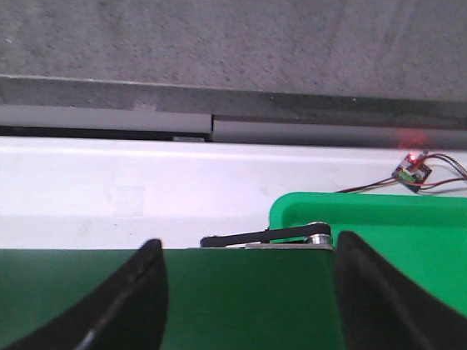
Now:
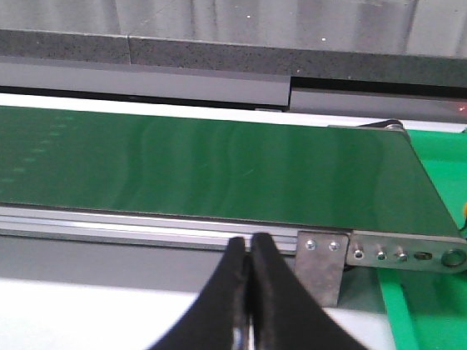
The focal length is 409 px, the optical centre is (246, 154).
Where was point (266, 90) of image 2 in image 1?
[184, 122]
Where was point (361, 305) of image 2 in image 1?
out of view
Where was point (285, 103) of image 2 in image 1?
[209, 131]
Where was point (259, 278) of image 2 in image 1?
on the gripper
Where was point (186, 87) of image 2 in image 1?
[85, 119]
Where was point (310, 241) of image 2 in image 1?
out of view
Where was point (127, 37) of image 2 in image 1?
out of view
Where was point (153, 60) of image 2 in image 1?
[33, 99]
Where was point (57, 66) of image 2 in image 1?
out of view
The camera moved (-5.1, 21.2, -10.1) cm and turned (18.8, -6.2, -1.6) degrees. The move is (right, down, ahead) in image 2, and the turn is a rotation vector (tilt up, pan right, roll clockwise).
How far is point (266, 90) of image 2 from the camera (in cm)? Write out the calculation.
Match in image 1: (184, 122)
Lens distortion: small
Corrected for the turn = (184, 122) rotated by (-18.8, 6.2, 1.6) degrees = (227, 257)
Shift in y = 257 − 90 = 167 px
Pixels from centre = 257 − 154 = 103 px
Depth = (focal length × move down − pixels from centre × move ahead) ÷ shift = (409 × 21.2 − 103 × (-10.1)) ÷ 167 = (8670.8 − (-1040.3)) ÷ 167 = 9711.1 ÷ 167 = 58.2 cm
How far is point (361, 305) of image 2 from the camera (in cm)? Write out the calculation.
Match in image 1: out of view, so can't triangulate
Estimated depth ≈ 30.6 cm
